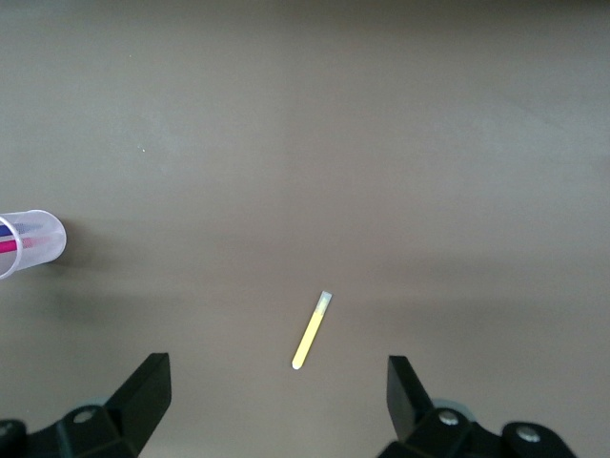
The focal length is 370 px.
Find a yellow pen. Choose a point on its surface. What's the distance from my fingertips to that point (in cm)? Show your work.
Where the fingertips would meet: pixel (283, 364), depth ≈ 16.4 cm
Yellow pen: pixel (325, 298), depth ≈ 56.9 cm
Ahead = object depth - fingertip depth = 56.9 - 16.4 = 40.5 cm
Right of the fingertips ≈ 3.9 cm
Down from the fingertips ≈ 4.4 cm
Total distance = √(ahead² + right² + down²) = √(40.5² + 3.9² + 4.4²) = 40.9 cm
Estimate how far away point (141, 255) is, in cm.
56.6
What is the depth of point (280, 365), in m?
0.58
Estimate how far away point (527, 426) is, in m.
0.10
